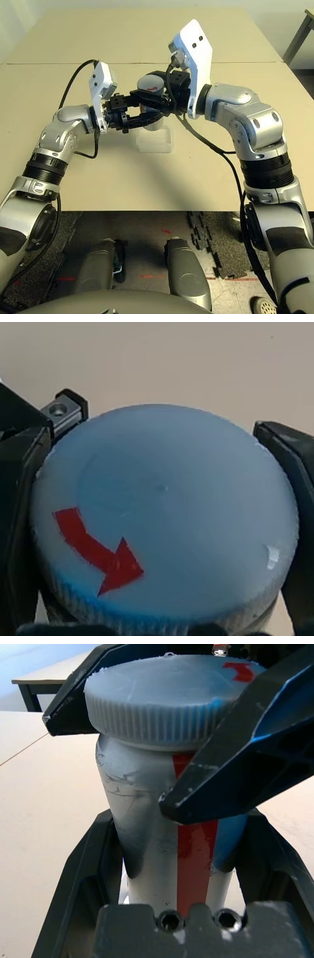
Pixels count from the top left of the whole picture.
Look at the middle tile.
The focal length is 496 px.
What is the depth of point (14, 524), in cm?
8.6
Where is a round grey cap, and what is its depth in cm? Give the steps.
Pixel: (165, 527)
Edges: (31, 503), (296, 545)
Apparent size = √((296 − 31)² + (545 − 503)²) = 268 px
Real size ≈ 4.9 cm
Distance = focal length × real size / apparent size = 496 × 4.9 / 268 = 9.1 cm
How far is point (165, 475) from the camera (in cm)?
9.8
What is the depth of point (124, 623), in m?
0.079
